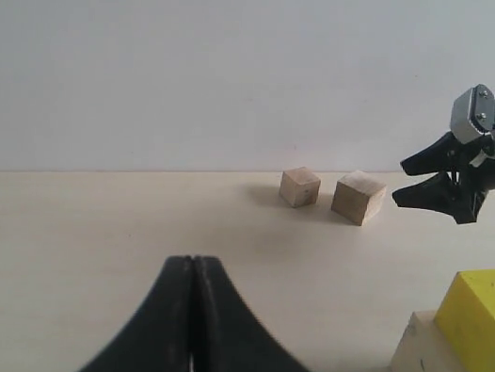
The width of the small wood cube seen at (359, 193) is 0.070 m.
